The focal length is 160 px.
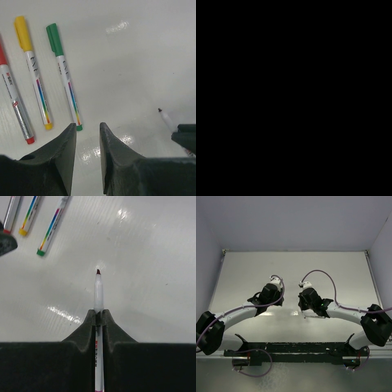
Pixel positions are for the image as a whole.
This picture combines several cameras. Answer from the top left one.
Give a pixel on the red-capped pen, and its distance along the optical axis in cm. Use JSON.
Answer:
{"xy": [9, 86], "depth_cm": 18.5}

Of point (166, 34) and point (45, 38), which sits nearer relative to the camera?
point (45, 38)

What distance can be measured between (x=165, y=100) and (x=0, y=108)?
229mm

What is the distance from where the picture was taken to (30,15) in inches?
7.79

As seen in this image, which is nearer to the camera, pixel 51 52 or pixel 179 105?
pixel 51 52

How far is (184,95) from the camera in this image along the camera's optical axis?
0.252 m

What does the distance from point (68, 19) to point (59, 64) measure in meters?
0.062

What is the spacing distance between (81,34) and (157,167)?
0.209 meters

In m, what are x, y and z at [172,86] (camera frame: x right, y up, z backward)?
(0.115, 0.019, -0.247)

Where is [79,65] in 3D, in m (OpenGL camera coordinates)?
(-0.025, 0.043, -0.213)

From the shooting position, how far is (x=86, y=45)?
21.5 centimetres

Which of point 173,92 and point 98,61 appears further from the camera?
point 173,92

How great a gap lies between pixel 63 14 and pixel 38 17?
0.107 ft

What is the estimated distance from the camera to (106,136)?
0.111 metres

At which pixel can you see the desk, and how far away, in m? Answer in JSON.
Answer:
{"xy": [147, 49], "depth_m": 0.237}

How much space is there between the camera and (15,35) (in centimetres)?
19.4

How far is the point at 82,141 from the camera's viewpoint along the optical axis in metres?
0.215

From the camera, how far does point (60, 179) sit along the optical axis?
0.244 feet

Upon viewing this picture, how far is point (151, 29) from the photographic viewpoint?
23.8 centimetres
